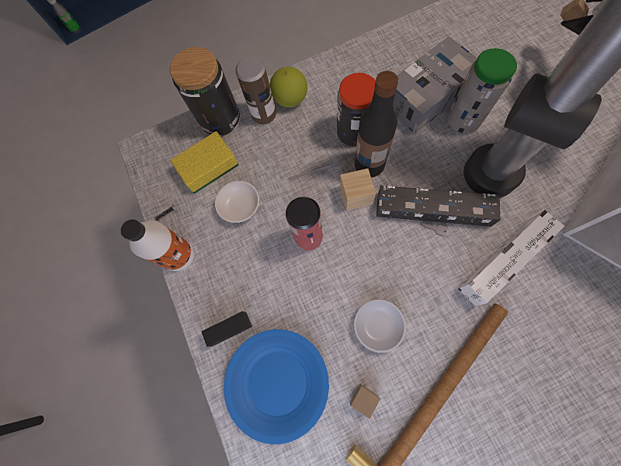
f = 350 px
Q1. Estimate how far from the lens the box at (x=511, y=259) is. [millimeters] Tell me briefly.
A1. From the lens, the box at (x=511, y=259) is about 564 mm away.

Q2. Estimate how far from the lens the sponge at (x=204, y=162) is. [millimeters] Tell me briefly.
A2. From the lens, the sponge at (x=204, y=162) is about 663 mm away.

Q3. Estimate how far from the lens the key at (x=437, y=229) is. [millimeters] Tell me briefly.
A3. From the lens, the key at (x=437, y=229) is about 633 mm away.

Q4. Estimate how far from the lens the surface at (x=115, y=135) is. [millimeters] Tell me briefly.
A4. From the lens, the surface at (x=115, y=135) is about 1465 mm away.

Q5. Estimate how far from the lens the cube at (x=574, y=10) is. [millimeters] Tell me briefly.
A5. From the lens, the cube at (x=574, y=10) is about 614 mm away.

